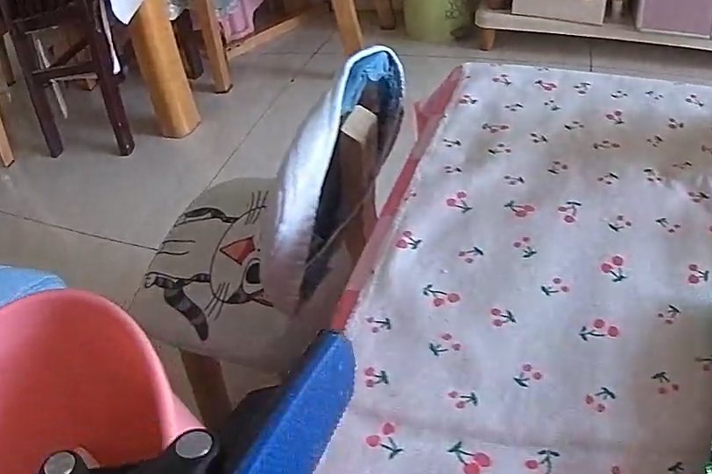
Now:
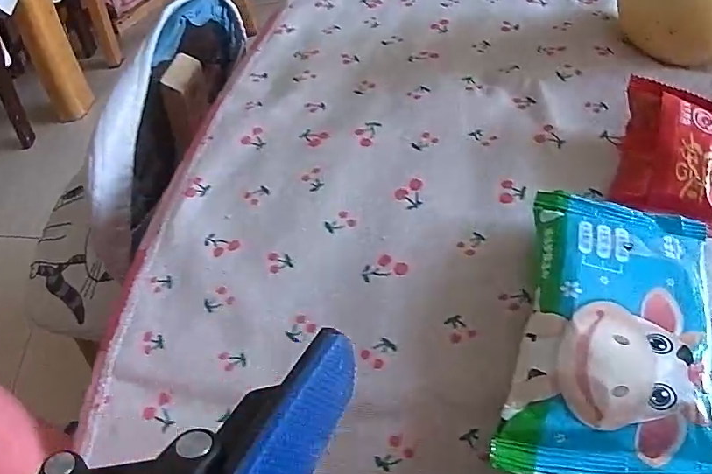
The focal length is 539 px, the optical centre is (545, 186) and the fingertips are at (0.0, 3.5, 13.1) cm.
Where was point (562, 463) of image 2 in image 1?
out of view
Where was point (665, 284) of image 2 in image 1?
out of view
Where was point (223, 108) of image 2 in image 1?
[421, 169]
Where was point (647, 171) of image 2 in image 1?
out of view
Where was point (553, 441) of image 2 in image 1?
out of view
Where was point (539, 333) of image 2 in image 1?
out of view
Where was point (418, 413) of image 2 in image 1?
[635, 448]
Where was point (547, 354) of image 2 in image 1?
out of view
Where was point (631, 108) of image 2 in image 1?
out of view
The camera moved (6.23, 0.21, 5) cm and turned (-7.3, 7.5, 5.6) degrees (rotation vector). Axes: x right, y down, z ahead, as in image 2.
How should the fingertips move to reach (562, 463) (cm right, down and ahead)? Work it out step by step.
Same point in image 1: out of view, so can't triangulate
Estimated depth ≈ 14.8 cm
Right of the camera ≈ 0.5 cm
Down from the camera ≈ 8.4 cm
From the fingertips = (right, down, depth) - fingertips = (0.5, 8.4, 14.8) - (0.0, 3.5, 13.1) = (0.5, 4.9, 1.7) cm
Between the fingers? no
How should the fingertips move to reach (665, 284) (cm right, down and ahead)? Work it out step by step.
Same point in image 1: out of view, so can't triangulate
Estimated depth ≈ 19.6 cm
Right of the camera ≈ 4.5 cm
Down from the camera ≈ 3.7 cm
From the fingertips = (right, down, depth) - fingertips = (4.5, 3.7, 19.6) - (0.0, 3.5, 13.1) = (4.5, 0.2, 6.5) cm
Between the fingers? no
